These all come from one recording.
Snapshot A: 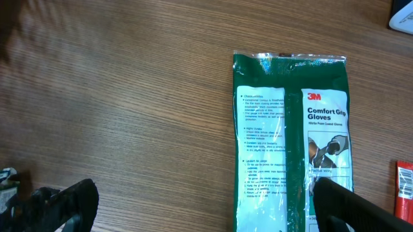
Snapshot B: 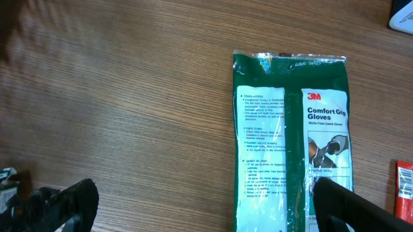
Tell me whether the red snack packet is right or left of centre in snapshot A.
Right.
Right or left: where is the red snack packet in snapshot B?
Right.
